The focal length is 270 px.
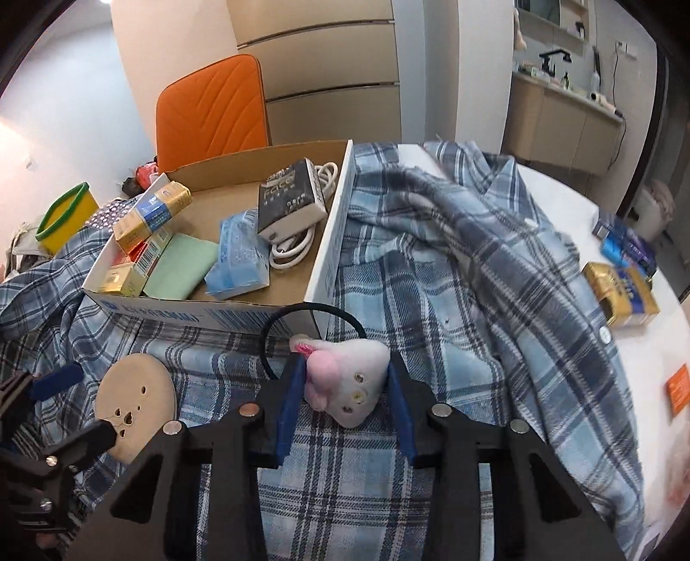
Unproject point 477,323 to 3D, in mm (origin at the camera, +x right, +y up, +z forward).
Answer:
(79, -19, 142)

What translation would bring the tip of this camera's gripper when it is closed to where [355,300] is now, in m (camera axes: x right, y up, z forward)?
(0.006, 0.031, 0.036)

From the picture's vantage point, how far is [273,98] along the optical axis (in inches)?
28.13

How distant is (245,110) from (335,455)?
55.1 centimetres

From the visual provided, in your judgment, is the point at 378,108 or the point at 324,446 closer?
the point at 324,446

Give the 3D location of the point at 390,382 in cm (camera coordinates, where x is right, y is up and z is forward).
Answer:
(1.9, -3.9, 10.7)

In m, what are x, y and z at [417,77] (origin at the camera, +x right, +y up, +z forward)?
(0.379, 1.113, 1.008)

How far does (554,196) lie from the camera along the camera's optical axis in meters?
0.224

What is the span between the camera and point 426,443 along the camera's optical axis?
0.216 feet

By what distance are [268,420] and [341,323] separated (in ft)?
0.281

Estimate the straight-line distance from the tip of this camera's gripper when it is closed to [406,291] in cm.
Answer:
5.7

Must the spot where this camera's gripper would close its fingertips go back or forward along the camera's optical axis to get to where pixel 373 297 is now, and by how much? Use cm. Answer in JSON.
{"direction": "forward", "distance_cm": 3.5}

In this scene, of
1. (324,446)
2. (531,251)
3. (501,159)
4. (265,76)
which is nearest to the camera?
(324,446)

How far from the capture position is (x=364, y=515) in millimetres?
92

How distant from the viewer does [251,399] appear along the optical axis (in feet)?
0.437

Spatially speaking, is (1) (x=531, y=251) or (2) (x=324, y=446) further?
(1) (x=531, y=251)

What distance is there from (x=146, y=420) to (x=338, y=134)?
98.7 centimetres

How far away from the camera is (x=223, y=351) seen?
144mm

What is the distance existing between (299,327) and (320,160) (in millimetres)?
178

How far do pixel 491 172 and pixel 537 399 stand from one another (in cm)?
21.9

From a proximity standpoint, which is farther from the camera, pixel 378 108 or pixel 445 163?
pixel 378 108

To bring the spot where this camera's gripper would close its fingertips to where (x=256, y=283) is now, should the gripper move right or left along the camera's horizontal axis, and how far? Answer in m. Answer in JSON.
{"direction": "left", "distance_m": 0.056}

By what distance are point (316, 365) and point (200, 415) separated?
0.086 meters

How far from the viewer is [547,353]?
10.7cm

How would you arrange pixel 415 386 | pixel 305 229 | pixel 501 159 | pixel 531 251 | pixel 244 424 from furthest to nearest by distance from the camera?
pixel 501 159 > pixel 305 229 > pixel 531 251 > pixel 415 386 > pixel 244 424

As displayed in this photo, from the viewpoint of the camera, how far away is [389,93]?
71.4 cm

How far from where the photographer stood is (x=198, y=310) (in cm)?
13.5
